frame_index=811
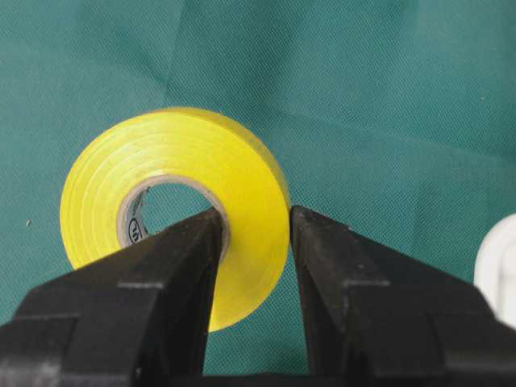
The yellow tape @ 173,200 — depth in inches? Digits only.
9.8
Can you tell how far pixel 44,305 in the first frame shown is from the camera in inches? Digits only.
3.2
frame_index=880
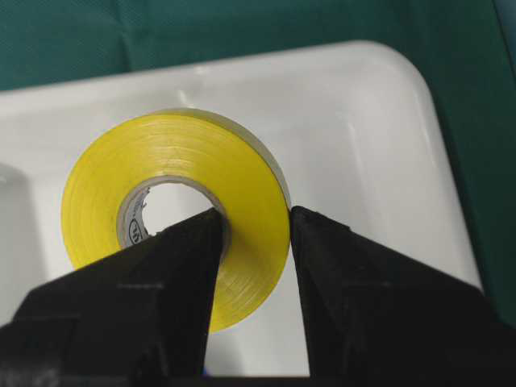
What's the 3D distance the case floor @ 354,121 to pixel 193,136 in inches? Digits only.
6.1
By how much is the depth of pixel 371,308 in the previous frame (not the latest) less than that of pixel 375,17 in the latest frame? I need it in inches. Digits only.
7.8
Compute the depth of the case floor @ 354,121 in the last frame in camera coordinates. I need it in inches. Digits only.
10.6
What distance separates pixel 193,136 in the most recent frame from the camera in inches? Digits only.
5.3
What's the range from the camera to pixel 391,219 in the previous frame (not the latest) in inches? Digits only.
10.6
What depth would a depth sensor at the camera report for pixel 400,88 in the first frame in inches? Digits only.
11.1
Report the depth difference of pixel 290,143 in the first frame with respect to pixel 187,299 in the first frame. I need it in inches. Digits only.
6.5
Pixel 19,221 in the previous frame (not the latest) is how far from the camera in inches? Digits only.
9.3
